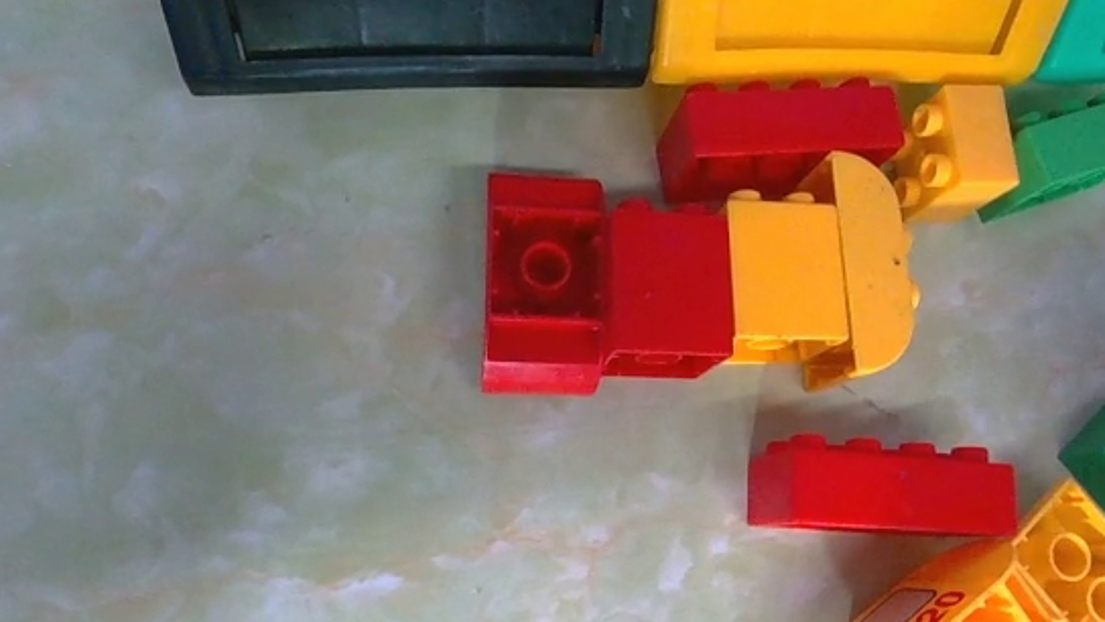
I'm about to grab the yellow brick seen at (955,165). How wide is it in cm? 3 cm.
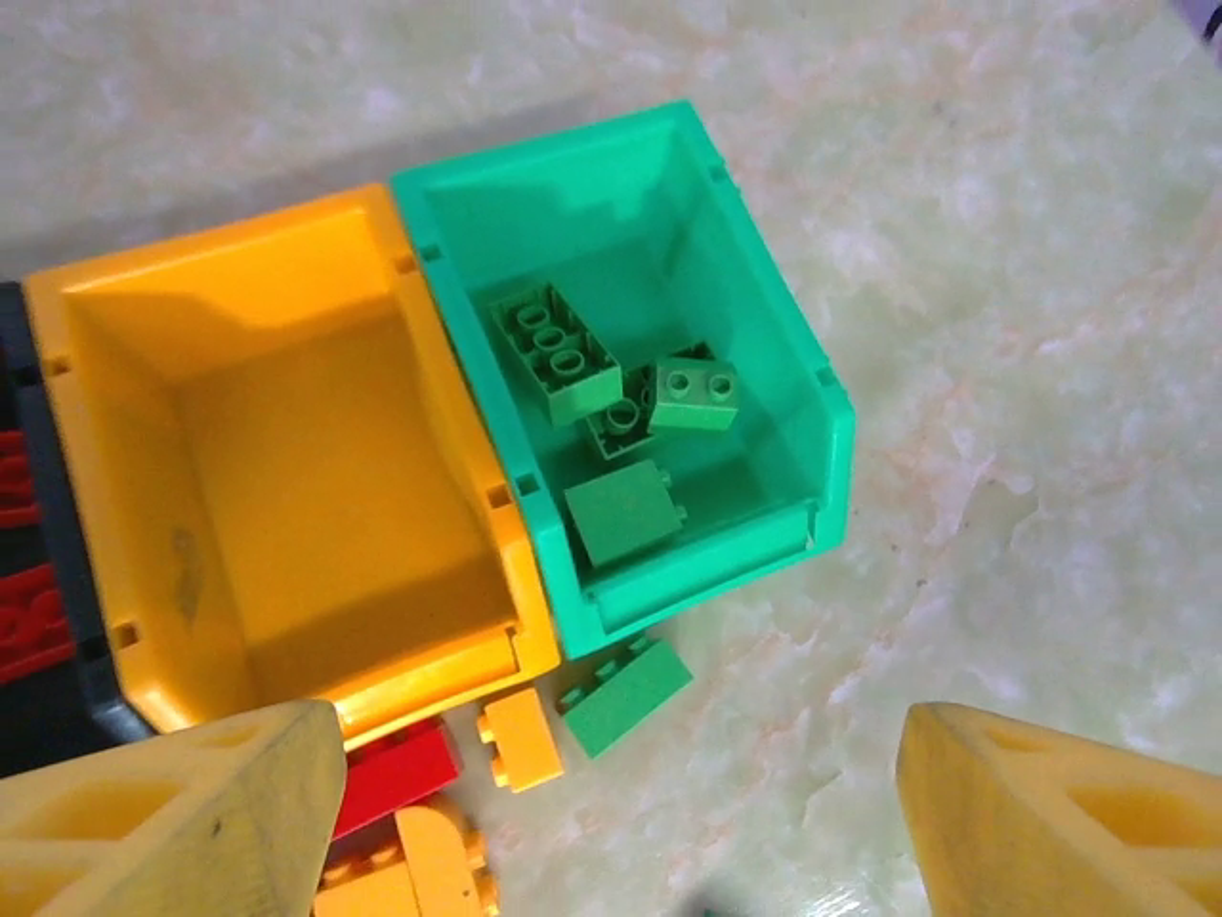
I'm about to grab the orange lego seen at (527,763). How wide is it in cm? 2 cm.
